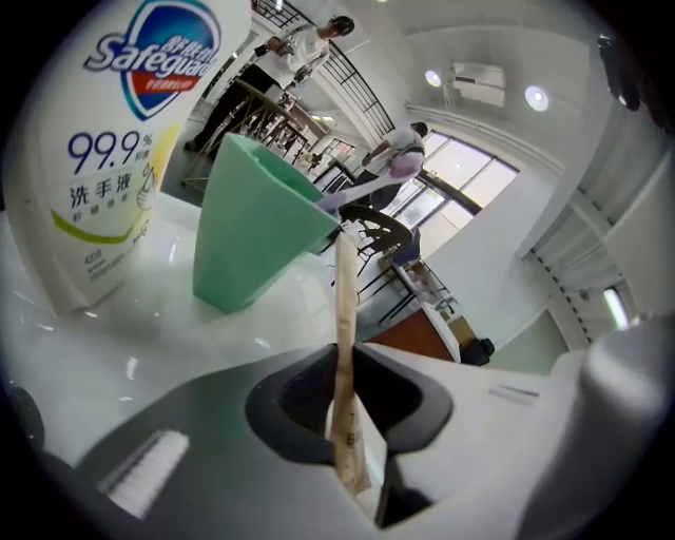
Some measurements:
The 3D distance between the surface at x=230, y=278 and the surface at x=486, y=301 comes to 12.6 feet.
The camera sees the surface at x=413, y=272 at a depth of 10.1 feet.
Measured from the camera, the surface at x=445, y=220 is 11.8 feet away.
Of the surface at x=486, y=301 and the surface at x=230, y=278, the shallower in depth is the surface at x=230, y=278.
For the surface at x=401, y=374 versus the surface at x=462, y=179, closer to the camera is the surface at x=401, y=374.
